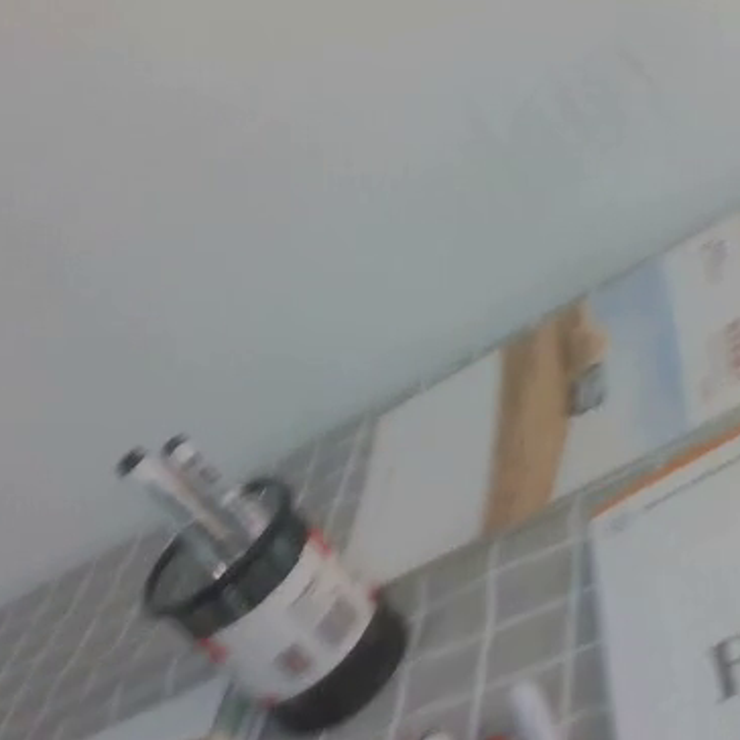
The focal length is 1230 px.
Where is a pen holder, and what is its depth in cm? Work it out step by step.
Pixel: (275, 610)
Endpoints: (220, 663), (338, 559)
Span in pixels = √((338 − 220)² + (663 − 559)²) = 157 px
Actual span ≈ 7.1 cm
Distance from the camera = focal length × actual span / span in pixels = 1230 × 7.1 / 157 = 55.6 cm
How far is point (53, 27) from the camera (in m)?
0.75
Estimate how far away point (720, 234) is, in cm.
75.5
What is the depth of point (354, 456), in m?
0.83
